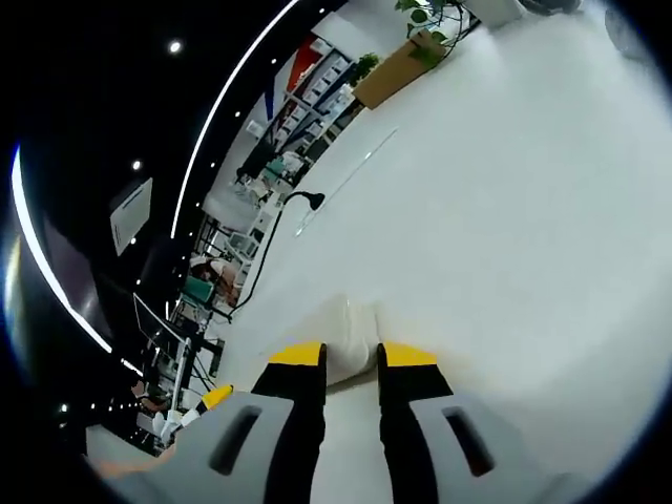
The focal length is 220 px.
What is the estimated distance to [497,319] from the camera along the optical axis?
86 mm

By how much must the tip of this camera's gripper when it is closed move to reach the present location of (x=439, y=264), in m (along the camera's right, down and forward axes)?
(0.049, -0.044, 0.009)

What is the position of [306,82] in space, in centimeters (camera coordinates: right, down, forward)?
(-99.0, -401.2, 431.8)

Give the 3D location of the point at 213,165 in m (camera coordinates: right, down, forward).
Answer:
(-3.816, -2.317, 5.275)

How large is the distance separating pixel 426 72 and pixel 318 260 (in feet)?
1.720

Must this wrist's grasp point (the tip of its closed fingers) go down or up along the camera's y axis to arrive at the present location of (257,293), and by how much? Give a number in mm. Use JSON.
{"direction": "down", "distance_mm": 65}

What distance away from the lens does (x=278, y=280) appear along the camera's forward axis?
0.421m

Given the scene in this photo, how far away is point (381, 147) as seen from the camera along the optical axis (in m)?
0.347

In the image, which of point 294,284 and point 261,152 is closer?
point 294,284

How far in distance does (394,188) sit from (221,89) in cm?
462.0

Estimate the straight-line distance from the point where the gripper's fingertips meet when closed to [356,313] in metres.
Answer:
0.016

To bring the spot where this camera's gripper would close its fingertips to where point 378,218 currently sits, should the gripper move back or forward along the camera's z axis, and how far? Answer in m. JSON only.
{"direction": "forward", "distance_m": 0.104}

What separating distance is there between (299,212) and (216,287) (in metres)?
1.846

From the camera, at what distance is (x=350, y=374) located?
0.116 meters

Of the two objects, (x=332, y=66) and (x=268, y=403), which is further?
(x=332, y=66)

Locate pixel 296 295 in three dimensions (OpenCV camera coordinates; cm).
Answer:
(-7.1, 7.0, 30.6)

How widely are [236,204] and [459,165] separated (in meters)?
6.357

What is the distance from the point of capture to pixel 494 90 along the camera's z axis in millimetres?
165

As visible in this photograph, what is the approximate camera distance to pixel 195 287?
5.208ft

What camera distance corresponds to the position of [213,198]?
5439 mm

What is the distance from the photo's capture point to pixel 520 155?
113mm

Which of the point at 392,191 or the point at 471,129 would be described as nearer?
the point at 471,129

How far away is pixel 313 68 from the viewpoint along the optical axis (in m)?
4.064

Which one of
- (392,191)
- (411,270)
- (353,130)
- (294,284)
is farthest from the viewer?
(353,130)

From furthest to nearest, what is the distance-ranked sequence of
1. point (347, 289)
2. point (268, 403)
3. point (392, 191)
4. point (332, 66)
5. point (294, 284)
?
point (332, 66), point (294, 284), point (392, 191), point (347, 289), point (268, 403)

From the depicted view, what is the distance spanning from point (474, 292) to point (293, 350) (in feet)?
0.324

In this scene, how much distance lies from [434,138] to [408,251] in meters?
0.151
